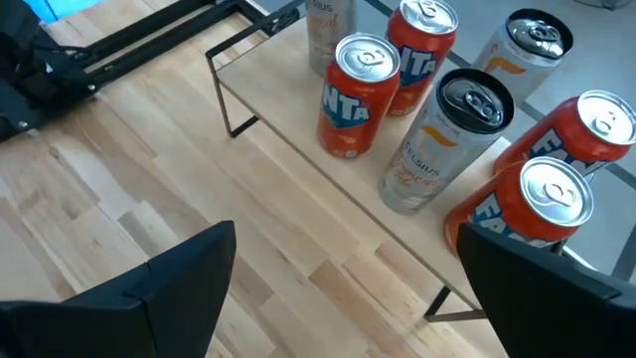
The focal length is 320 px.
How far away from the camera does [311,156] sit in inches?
14.24

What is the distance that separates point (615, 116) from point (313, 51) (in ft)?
0.976

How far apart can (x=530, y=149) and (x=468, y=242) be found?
0.264m

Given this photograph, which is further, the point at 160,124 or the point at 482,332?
the point at 160,124

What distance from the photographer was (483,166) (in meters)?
0.377

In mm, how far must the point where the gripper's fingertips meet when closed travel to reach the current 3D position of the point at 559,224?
186

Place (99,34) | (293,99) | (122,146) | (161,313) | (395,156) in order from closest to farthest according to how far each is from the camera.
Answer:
(161,313) → (395,156) → (293,99) → (122,146) → (99,34)

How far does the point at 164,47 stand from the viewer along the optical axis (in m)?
0.587

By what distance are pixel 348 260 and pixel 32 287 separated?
1.353 ft

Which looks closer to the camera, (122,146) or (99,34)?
(122,146)

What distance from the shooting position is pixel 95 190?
468 mm

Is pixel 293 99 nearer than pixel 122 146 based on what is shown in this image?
Yes

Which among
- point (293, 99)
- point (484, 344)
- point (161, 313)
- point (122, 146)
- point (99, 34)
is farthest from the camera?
point (99, 34)

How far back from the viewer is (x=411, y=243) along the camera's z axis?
33.0 centimetres

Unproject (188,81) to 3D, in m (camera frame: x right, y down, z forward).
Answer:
(-0.243, -0.174, 0.570)

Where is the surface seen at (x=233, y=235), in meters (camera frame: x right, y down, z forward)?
(-0.029, 0.018, 0.103)

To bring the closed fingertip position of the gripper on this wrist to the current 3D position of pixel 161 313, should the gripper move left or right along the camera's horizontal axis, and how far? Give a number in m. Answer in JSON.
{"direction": "left", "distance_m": 0.044}

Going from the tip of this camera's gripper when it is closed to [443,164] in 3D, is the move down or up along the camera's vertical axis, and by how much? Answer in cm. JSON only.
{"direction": "up", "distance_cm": 2.9}

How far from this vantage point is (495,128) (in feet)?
0.683

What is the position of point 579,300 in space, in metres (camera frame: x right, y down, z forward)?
(0.050, 0.024, 0.062)

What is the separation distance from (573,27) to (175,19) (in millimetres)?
2590

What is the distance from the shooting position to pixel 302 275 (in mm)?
447

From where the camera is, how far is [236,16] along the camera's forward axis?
651mm

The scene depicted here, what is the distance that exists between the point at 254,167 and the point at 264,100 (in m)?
0.150

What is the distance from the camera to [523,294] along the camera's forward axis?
0.077 metres

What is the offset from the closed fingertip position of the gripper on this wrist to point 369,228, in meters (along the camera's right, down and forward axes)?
(0.057, 0.056, 0.377)

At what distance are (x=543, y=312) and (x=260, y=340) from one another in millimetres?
401
